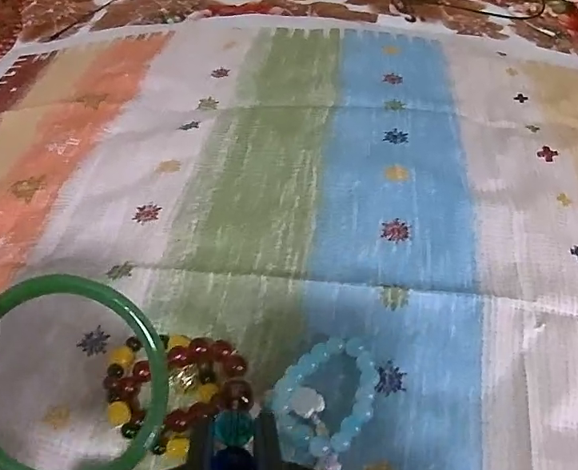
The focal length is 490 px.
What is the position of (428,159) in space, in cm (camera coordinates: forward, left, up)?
(40.6, -11.9, 6.6)

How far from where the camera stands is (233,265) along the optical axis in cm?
34.0

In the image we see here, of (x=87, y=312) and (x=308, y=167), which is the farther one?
(x=308, y=167)

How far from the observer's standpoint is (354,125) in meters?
0.446

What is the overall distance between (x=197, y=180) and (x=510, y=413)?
295 millimetres

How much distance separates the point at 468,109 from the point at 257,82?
22.0 centimetres

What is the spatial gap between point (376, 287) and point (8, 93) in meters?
0.557

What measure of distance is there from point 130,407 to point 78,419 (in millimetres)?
37

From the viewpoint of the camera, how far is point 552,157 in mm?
404

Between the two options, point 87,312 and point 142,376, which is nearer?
point 142,376

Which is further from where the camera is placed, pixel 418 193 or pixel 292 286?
pixel 418 193

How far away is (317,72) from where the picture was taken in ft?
1.701

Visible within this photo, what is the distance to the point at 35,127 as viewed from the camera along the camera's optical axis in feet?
1.624

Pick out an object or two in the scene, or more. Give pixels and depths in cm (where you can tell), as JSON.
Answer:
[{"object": "pale blue bead bracelet", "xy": [327, 356]}, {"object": "multicolour bead bracelet", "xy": [233, 460]}, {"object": "striped cloth", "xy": [396, 213], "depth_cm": 36.4}]

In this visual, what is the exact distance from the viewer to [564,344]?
28.1 centimetres

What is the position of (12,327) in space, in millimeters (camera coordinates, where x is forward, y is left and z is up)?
(310, 199, -62)

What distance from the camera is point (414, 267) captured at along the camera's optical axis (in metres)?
0.331

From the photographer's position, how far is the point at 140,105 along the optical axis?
0.499 meters
